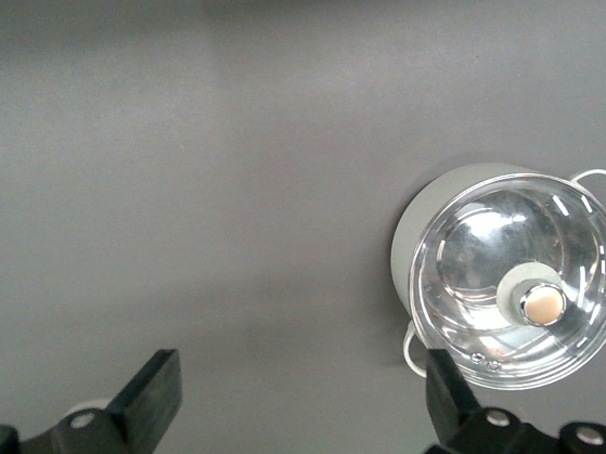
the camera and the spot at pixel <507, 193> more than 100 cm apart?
No
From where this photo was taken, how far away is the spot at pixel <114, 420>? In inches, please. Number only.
4.6
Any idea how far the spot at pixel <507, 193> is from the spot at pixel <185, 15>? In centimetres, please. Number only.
46.4
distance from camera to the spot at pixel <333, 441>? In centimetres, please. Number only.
65.0
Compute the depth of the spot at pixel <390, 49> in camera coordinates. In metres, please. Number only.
0.530
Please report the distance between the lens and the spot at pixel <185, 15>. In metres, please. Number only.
0.535
